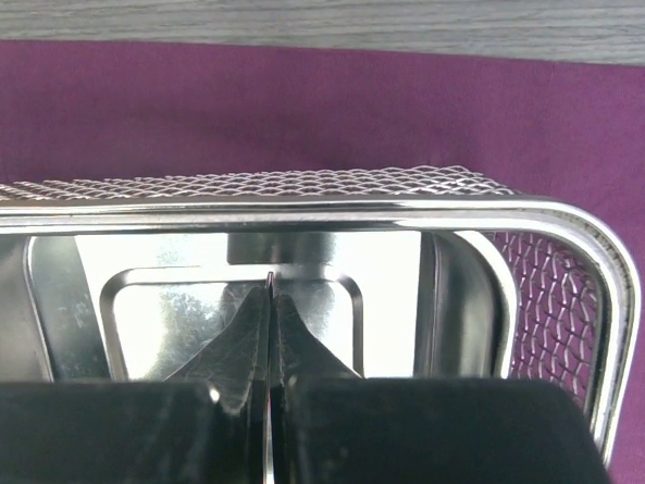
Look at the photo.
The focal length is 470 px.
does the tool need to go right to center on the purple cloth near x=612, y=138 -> yes
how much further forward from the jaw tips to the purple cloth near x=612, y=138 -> 0.038 m
